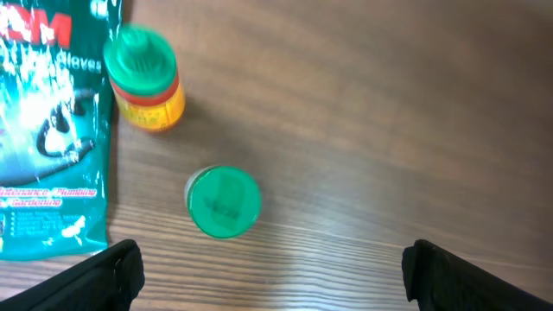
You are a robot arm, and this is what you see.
Prompt: Scanning the photo from its right edge to its left, does the centre come before or after the bottle at column 139, row 54?
Response: before

Prompt: A hand sweeping in sideways from the right side of the frame would come level with which one first, the bottle at column 139, row 54 or the green round lid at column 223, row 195?
Response: the green round lid

Prompt: Judging sizes from this photo as if everything were the same distance away, would you underestimate or overestimate the size of the bottle at column 139, row 54 relative to the green round lid?
Response: overestimate

Prompt: Would a depth camera at this viewpoint give the bottle at column 139, row 54 a greater depth reading than the green round lid?
Response: no

Prompt: With scissors working down from the picture's top, which of the green round lid or the bottle at column 139, row 54 do they reach first?
Response: the bottle

